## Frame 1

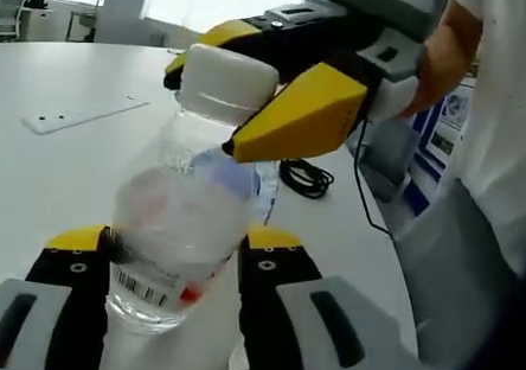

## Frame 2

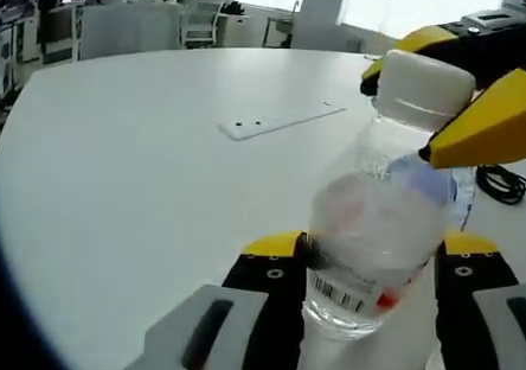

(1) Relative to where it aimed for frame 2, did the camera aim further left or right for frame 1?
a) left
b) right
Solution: b
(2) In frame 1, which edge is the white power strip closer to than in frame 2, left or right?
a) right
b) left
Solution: b
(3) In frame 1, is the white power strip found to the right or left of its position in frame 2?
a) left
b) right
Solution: a
